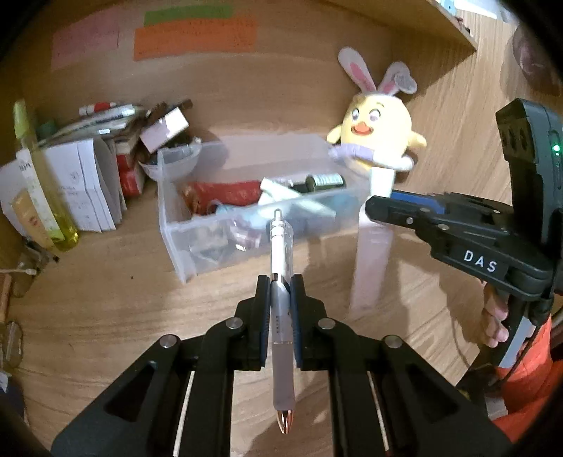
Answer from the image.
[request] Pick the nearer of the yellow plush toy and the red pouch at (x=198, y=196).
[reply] The nearer one is the red pouch.
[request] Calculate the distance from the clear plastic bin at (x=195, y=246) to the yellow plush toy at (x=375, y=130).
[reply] ~34.8 centimetres
